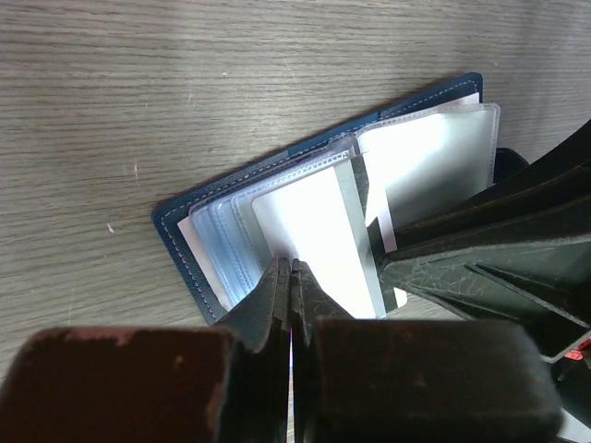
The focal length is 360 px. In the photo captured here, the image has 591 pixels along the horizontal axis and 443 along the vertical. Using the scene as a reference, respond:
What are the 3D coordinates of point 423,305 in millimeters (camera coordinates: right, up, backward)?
(77, -50, -219)

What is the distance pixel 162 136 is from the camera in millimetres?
123

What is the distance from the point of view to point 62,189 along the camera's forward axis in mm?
115

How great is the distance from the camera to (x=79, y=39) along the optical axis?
0.103 meters

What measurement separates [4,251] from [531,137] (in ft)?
0.852

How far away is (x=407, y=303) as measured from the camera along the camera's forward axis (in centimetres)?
21.0

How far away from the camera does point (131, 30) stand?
0.108 m

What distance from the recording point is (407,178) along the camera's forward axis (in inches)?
6.29

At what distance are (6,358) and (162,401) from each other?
0.448 feet

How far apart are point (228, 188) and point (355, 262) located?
0.066m

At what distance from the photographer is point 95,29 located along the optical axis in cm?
10.4

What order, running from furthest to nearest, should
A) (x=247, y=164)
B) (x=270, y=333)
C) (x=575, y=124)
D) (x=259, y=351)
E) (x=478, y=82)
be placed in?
1. (x=575, y=124)
2. (x=478, y=82)
3. (x=247, y=164)
4. (x=270, y=333)
5. (x=259, y=351)

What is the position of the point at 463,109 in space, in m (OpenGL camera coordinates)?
(0.074, 0.051, -0.161)

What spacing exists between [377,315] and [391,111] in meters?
0.097

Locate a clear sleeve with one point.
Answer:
(309, 222)

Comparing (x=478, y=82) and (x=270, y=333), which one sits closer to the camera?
(x=270, y=333)

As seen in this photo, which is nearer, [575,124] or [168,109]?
[168,109]

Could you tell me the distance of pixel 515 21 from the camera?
175 millimetres
